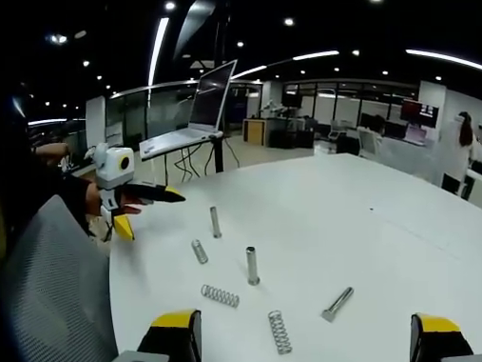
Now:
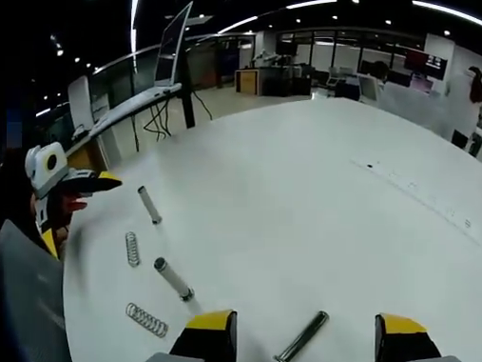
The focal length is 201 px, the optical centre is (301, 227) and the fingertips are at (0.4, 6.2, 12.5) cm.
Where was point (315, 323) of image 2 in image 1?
[346, 293]
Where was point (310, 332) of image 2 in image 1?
[344, 298]
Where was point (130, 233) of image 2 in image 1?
[196, 241]
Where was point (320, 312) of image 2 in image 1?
[349, 287]
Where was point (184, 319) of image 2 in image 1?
[252, 296]
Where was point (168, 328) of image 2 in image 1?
[239, 301]
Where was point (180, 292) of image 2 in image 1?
[250, 278]
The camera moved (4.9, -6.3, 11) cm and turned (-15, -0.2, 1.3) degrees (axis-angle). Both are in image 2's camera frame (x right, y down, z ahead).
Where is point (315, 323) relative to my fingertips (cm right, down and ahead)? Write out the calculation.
Match in image 1: (346, 293)
Lens distortion: small
Corrected for the turn = (346, 293) rotated by (15, 0.2, -1.3) degrees = (345, 237)
Shift in y = 237 − 323 = -86 px
Pixels from centre = 237 − 227 = 10 px
Depth = (focal length × move down − pixels from centre × move ahead) / shift = (201 × (-6.3) − 10 × 11) / (-86) = (-1266.3 − 110) / (-86) = -1376.3 / (-86) = 16.0 cm
Right of the camera ≈ 1.2 cm
Down from the camera ≈ 8.3 cm
Offset = (right, down, depth) − fingertips = (1.2, 8.3, 16.0) − (0.4, 6.2, 12.5) = (0.8, 2.1, 3.5) cm
Between the fingers? no
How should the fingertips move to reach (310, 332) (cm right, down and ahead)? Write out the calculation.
Match in image 1: (344, 298)
Lens distortion: large, but it has little effect on this depth
Corrected for the turn = (344, 298) rotated by (15, 0.2, -1.3) degrees = (343, 242)
Shift in y = 242 − 332 = -90 px
Pixels from centre = 242 − 227 = 15 px
Depth = (focal length × move down − pixels from centre × move ahead) / shift = (201 × (-6.3) − 15 × 11) / (-90) = (-1266.3 − 165) / (-90) = -1431.3 / (-90) = 15.9 cm
Right of the camera ≈ 0.8 cm
Down from the camera ≈ 9.2 cm
Offset = (right, down, depth) − fingertips = (0.8, 9.2, 15.9) − (0.4, 6.2, 12.5) = (0.4, 3.0, 3.4) cm
Between the fingers? no
